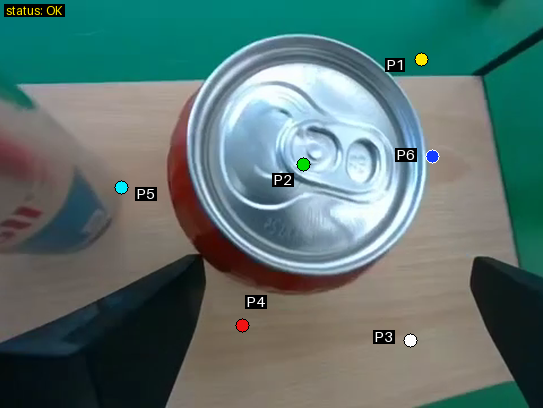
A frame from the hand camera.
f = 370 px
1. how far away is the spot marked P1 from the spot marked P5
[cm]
approx. 25 centimeters
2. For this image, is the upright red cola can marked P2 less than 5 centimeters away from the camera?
nope
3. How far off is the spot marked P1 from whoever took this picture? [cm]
approx. 29 centimeters
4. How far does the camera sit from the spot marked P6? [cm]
approx. 23 centimeters
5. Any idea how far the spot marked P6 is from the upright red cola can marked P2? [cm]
approx. 18 centimeters
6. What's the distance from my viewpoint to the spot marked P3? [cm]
approx. 21 centimeters
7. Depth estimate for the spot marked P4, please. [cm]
approx. 20 centimeters
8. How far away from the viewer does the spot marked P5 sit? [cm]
approx. 20 centimeters
